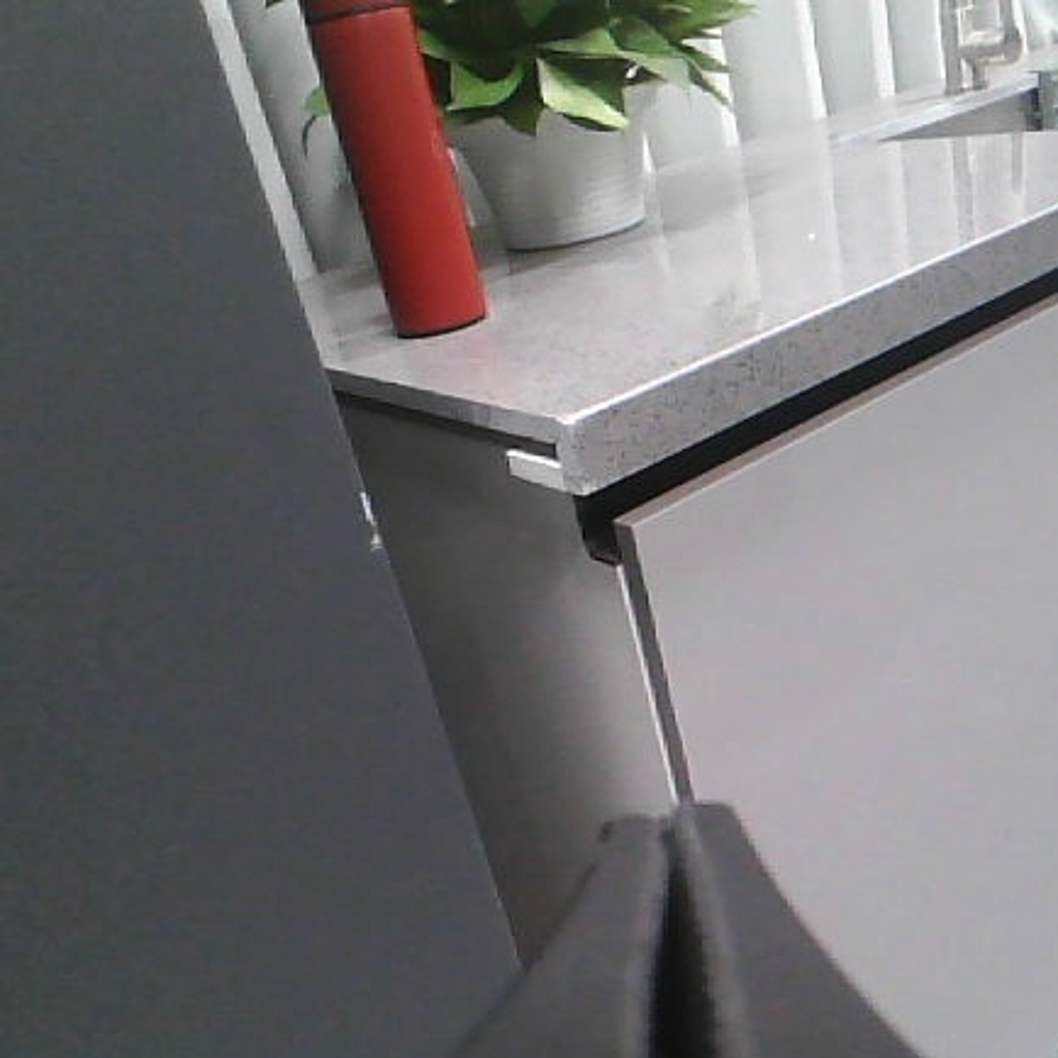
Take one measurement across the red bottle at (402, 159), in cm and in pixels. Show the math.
Physical size ≈ 6.7 cm
Edges: (351, 173), (447, 147)
Size in pixels = sqrt((447 - 351)^2 + (173 - 147)^2) = 99 px
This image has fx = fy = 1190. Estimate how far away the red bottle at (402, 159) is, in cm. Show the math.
Depth = focal length * physical size / size in pixels = 1190 * 6.7 / 99 = 80.5 cm
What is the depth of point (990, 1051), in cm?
106.7
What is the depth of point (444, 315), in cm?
85.7
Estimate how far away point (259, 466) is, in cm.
45.3
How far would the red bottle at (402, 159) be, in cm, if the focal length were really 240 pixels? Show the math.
Depth = focal length * physical size / size in pixels = 240 * 6.7 / 99 = 16.2 cm
